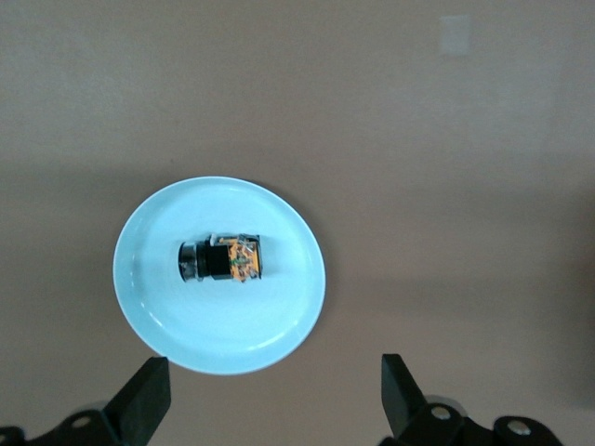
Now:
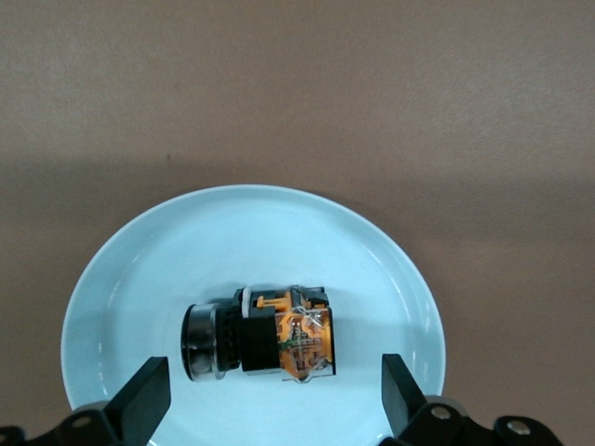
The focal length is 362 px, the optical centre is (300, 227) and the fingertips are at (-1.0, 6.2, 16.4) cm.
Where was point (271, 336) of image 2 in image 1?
[225, 256]
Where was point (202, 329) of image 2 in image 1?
[189, 254]
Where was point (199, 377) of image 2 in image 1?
[188, 280]
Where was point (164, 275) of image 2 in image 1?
[169, 227]
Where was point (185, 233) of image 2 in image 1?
[180, 203]
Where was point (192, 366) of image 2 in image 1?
[184, 273]
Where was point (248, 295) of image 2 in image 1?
[215, 236]
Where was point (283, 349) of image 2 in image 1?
[232, 264]
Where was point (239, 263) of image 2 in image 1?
[211, 220]
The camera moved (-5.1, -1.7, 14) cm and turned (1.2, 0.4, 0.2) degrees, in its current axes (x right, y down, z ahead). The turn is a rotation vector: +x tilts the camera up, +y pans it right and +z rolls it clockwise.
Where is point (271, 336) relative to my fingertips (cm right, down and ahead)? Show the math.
In image 1: (225, 256)
Lens distortion: small
Without the rotation = (225, 256) rotated by (-1.2, -0.4, -0.2) degrees = (222, 264)
Shift in y = 264 - 336 = -72 px
Pixels from centre = 264 - 227 = 37 px
Depth = (focal length * move down - pixels from centre * move ahead) / shift = (362 * (-1.7) - 37 * 14) / (-72) = (-615.4 - 518) / (-72) = -1133.4 / (-72) = 15.7 cm
Right of the camera = (x - centre x) * depth / focal length = (271 - 300) * 15.7 / 362 = -1.3 cm
Down from the camera = (y - centre y) * depth / focal length = (336 - 227) * 15.7 / 362 = 4.7 cm
From the fingertips = (right, down, depth) - fingertips = (-1.3, 4.7, 15.7) - (-1.0, 6.2, 16.4) = (-0.3, -1.5, -0.7) cm
Is that point where the fingertips would close? maybe
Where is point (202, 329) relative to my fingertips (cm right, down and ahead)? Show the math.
In image 1: (189, 254)
Lens distortion: small
Without the rotation = (189, 254) rotated by (-1.2, -0.4, -0.2) degrees = (186, 262)
Shift in y = 262 - 329 = -67 px
Pixels from centre = 262 - 227 = 35 px
Depth = (focal length * move down - pixels from centre * move ahead) / shift = (362 * (-1.7) - 35 * 14) / (-67) = (-615.4 - 490) / (-67) = -1105.4 / (-67) = 16.5 cm
Right of the camera = (x - centre x) * depth / focal length = (202 - 300) * 16.5 / 362 = -4.5 cm
Down from the camera = (y - centre y) * depth / focal length = (329 - 227) * 16.5 / 362 = 4.6 cm
From the fingertips = (right, down, depth) - fingertips = (-4.5, 4.6, 16.5) - (-1.0, 6.2, 16.4) = (-3.5, -1.6, 0.1) cm
Is that point where the fingertips would close? maybe
